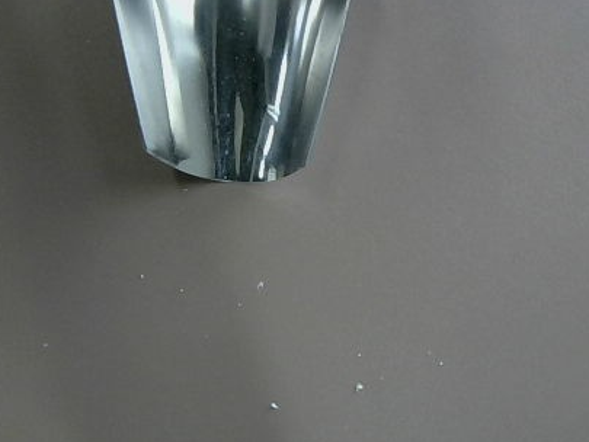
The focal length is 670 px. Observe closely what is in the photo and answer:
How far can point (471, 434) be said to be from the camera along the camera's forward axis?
12.04 inches

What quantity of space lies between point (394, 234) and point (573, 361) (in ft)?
0.323

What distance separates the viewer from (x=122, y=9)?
26.3 centimetres

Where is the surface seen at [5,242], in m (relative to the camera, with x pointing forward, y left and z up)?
(0.313, 0.130, -0.009)

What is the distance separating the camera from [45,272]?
0.313 metres

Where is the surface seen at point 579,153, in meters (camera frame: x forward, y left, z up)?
(0.286, -0.125, 0.029)

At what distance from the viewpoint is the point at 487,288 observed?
297 millimetres

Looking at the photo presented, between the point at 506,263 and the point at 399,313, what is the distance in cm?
5.3

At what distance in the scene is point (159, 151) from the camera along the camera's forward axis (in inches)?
11.06

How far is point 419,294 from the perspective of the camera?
300 mm

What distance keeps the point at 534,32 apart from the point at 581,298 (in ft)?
0.392

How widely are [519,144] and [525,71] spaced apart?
0.032 meters

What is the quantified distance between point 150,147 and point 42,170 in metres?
0.061

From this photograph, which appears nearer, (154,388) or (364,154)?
(364,154)

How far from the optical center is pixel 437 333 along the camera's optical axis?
30.2 centimetres

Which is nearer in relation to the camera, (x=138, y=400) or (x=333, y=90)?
(x=333, y=90)

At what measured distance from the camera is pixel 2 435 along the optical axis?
0.325 metres

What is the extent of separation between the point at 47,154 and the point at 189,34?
3.54 inches

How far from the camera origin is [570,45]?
281mm

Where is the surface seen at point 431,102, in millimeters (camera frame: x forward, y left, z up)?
(289, -60, 52)

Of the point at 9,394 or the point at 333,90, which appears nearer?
the point at 333,90
